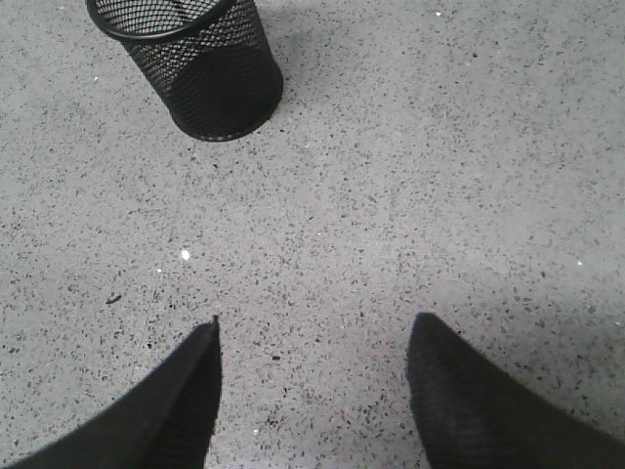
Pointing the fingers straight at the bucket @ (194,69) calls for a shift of 6.4 centimeters to the left and 5.8 centimeters up.
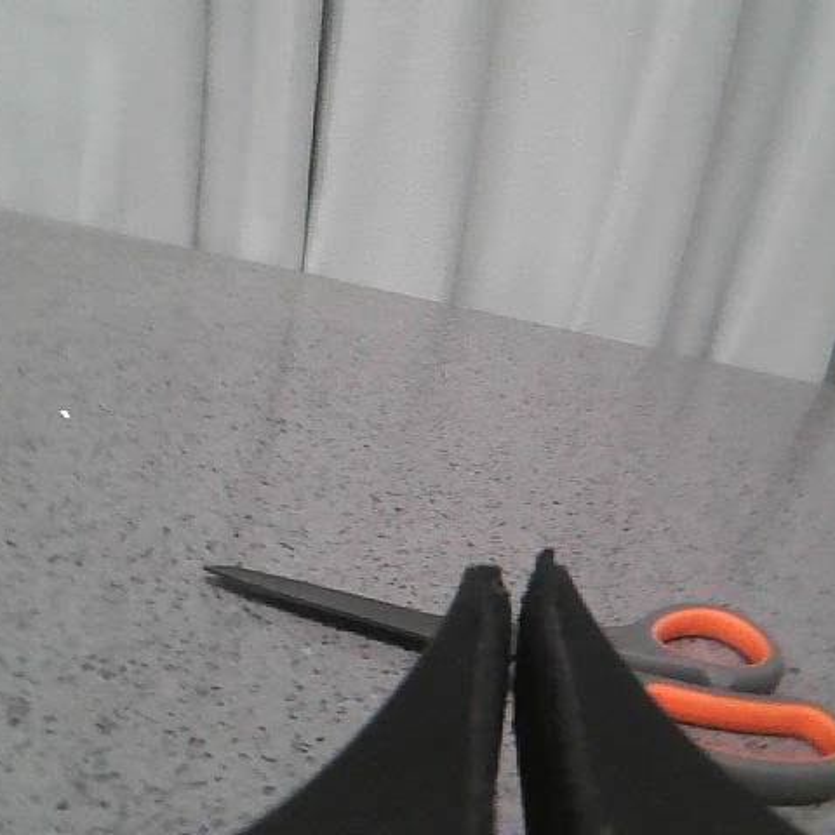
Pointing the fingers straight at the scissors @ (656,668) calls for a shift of 4.5 centimeters to the right and 10.4 centimeters down.
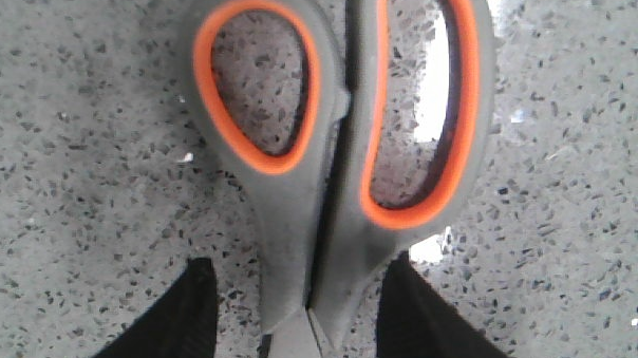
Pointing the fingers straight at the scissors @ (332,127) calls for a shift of 0.9 centimeters to the right and 3.1 centimeters up.
